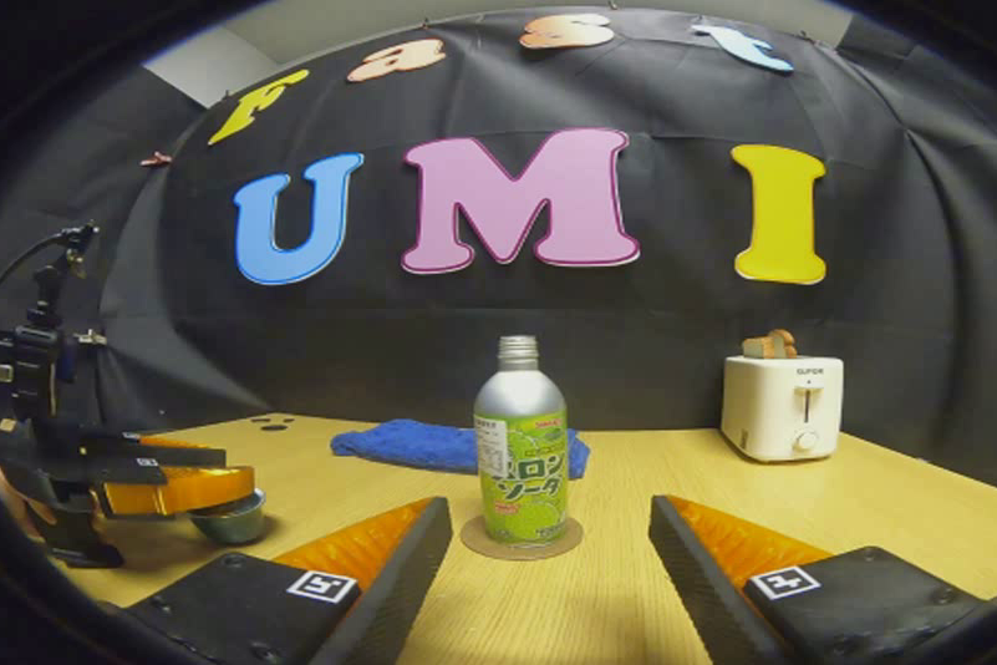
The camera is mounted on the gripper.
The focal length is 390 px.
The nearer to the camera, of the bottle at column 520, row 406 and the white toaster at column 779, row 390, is the bottle.
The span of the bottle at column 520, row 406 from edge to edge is 2.5 inches.
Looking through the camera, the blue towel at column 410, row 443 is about 19.5 inches away.
